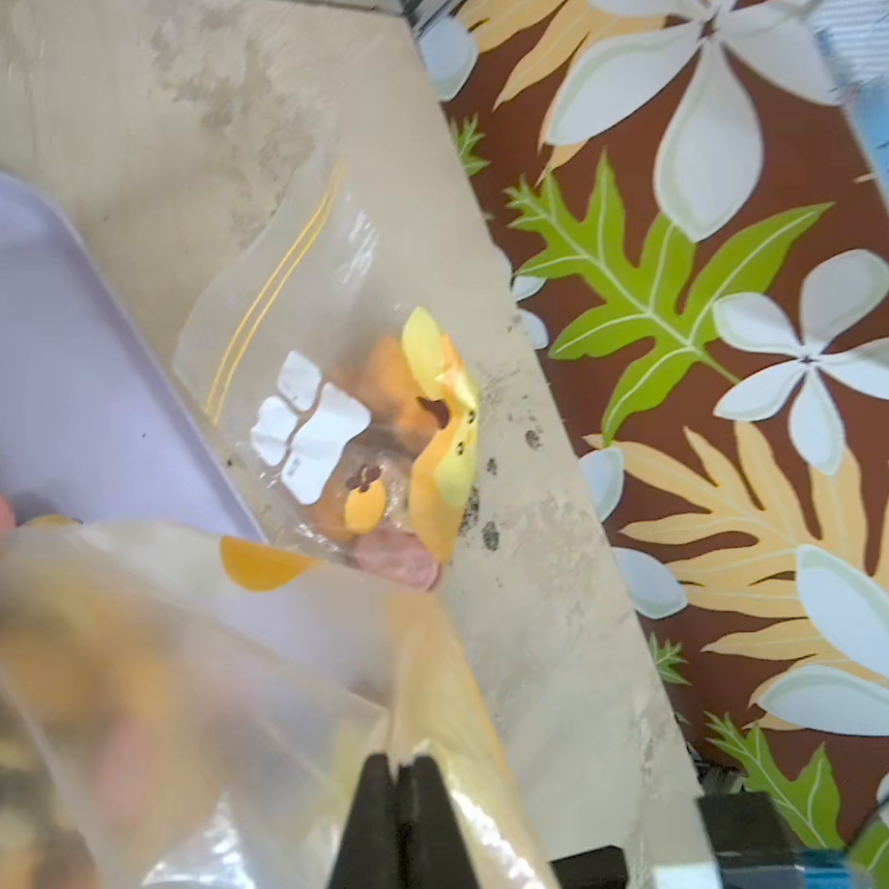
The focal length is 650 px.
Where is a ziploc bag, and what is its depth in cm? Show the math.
Location: (321, 369)
Endpoints: (251, 244), (437, 564)
Apparent span = sqrt((437 - 251)**2 + (564 - 244)**2) = 370 px
Physical span ~ 18.7 cm
Distance = focal length * physical span / apparent span = 650 * 18.7 / 370 = 32.9 cm
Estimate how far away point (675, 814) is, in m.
0.22
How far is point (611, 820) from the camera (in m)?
0.48
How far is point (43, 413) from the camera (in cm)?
27.8
